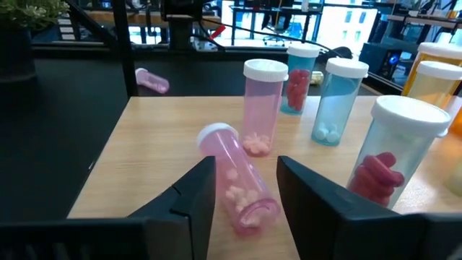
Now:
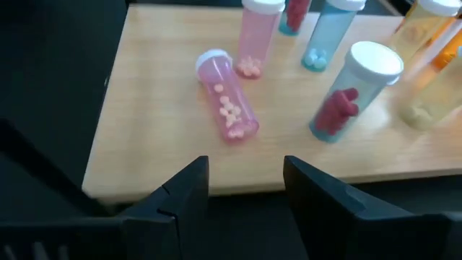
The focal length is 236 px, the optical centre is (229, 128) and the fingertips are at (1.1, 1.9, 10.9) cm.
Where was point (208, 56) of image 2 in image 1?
[211, 129]
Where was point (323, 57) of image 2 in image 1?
[335, 130]
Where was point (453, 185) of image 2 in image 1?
out of view
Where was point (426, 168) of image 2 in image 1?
out of view
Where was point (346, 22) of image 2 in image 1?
[352, 97]
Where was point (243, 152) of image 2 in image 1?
[261, 246]
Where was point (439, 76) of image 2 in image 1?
out of view
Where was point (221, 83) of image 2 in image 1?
[228, 159]
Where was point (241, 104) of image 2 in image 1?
[252, 182]
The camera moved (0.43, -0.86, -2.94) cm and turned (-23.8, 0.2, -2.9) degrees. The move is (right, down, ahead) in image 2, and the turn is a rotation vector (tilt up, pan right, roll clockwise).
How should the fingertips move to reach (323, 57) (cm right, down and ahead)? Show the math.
In image 1: (335, 130)
Lens distortion: small
Without the rotation = (335, 130) rotated by (23.8, -0.2, 2.9) degrees = (345, 33)
Disparity in y = 33 - 57 = -24 px
Pixels from centre = 33 - 128 = -95 px
Depth = (focal length * move down - pixels from centre * move ahead) / disparity = (236 * (-0.86) - (-95) * (-2.94)) / (-24) = (-202.96 - 279.3) / (-24) = -482.26 / (-24) = 20.1 cm
Right of the camera = (x - centre x) * depth / focal length = (323 - 229) * 20.1 / 236 = 8.0 cm
Down from the camera = (y - centre y) * depth / focal length = (57 - 128) * 20.1 / 236 = -6.0 cm
From the fingertips = (right, down, depth) - fingertips = (8.0, -6.0, 20.1) - (1.1, 1.9, 10.9) = (6.9, -7.9, 9.2) cm
Between the fingers? no
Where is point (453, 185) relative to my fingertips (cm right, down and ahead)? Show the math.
In image 1: out of view, so can't triangulate
Depth ≈ 18.3 cm
Right of the camera ≈ 17.6 cm
Down from the camera ≈ 4.5 cm
From the fingertips = (right, down, depth) - fingertips = (17.6, 4.5, 18.3) - (1.1, 1.9, 10.9) = (16.5, 2.6, 7.4) cm
Between the fingers? no
